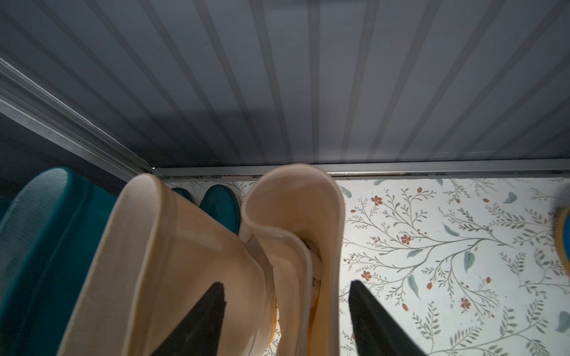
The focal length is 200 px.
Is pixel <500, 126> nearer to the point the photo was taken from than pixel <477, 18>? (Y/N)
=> N
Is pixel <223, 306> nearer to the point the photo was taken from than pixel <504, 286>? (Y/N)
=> Y
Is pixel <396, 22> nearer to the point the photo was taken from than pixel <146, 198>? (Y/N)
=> N
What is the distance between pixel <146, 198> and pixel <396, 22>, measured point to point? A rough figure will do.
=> about 11 inches
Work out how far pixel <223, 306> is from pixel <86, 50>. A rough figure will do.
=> about 13 inches
